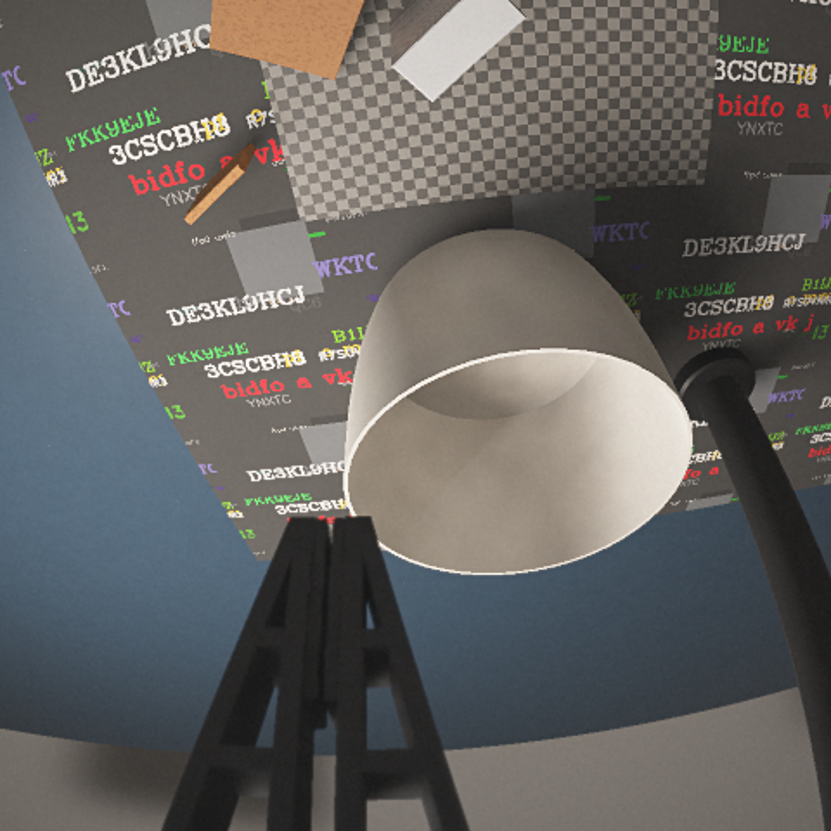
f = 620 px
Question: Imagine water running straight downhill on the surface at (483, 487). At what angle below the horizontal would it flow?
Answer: 85 degrees

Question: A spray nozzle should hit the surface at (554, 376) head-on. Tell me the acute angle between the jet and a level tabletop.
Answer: 90 degrees

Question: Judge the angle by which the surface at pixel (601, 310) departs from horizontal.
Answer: 88 degrees

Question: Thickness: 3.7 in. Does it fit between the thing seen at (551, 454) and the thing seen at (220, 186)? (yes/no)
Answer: yes

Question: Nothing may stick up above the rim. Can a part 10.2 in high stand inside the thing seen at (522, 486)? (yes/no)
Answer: no

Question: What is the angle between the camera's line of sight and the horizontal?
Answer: 44 degrees

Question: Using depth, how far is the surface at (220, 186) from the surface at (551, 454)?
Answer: 14.9 in

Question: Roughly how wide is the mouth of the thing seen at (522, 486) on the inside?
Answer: 9.6 in

